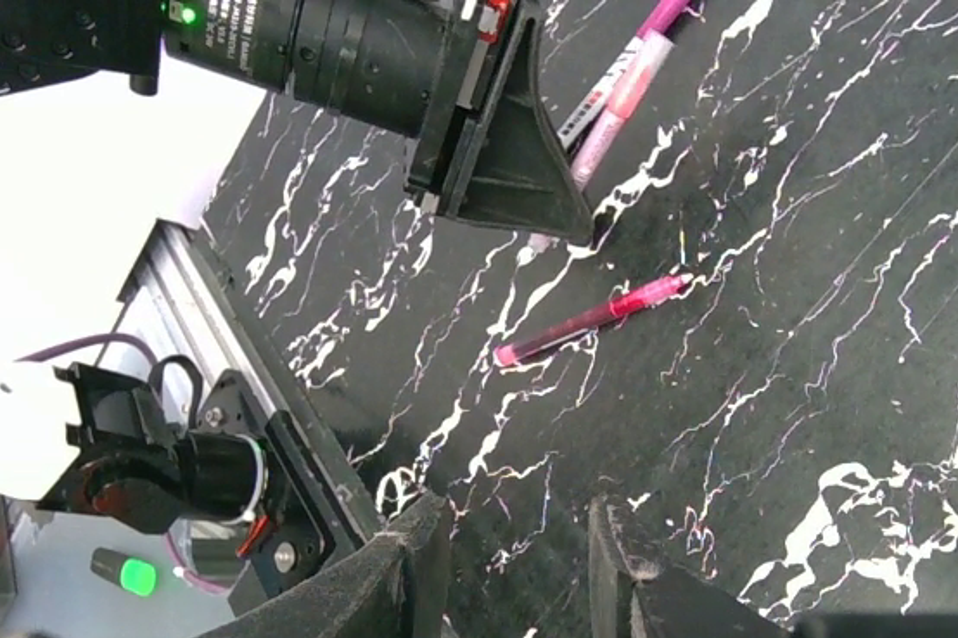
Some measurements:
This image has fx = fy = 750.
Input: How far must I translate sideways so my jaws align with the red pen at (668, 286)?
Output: Lining my fingers up with the red pen at (668, 286) takes a sideways move of 6.5 centimetres right.
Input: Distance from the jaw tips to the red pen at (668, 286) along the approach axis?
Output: In the gripper's forward direction, the gap from the tips to the red pen at (668, 286) measures 20.1 centimetres.
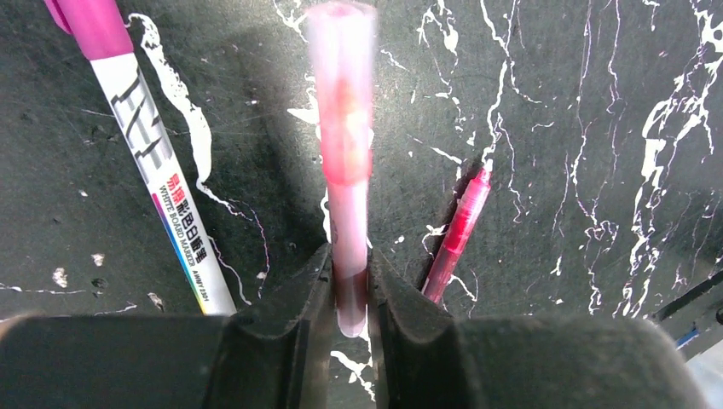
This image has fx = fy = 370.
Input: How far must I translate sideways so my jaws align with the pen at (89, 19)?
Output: Lining my fingers up with the pen at (89, 19) takes a sideways move of 5.8 centimetres left.
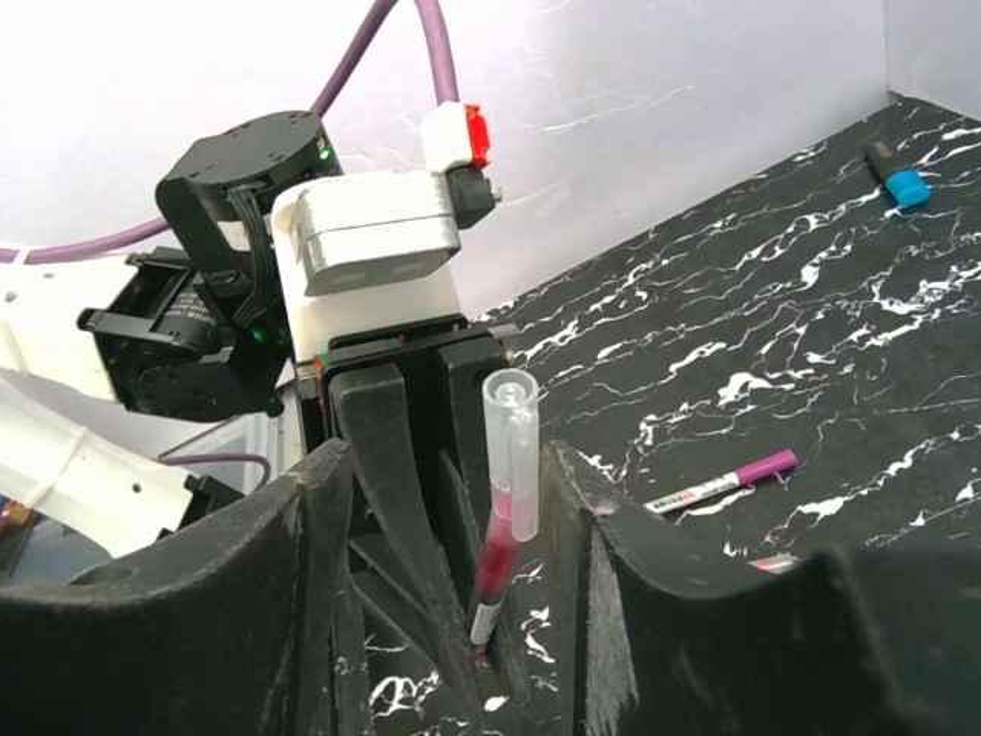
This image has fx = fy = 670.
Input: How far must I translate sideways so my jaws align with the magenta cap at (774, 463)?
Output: Lining my fingers up with the magenta cap at (774, 463) takes a sideways move of 22.0 centimetres right.
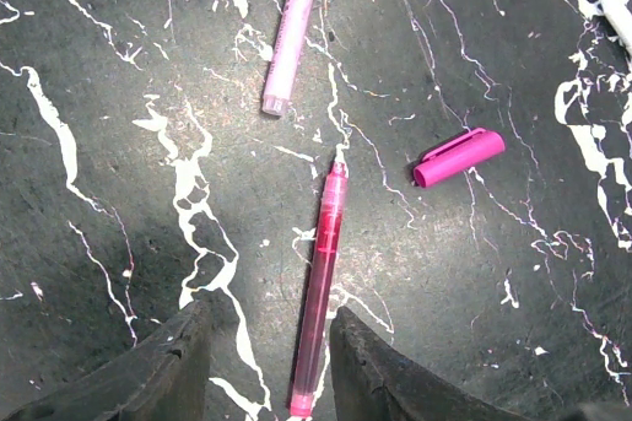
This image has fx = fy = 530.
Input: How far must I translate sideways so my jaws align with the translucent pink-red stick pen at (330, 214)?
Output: Lining my fingers up with the translucent pink-red stick pen at (330, 214) takes a sideways move of 2.6 centimetres right.
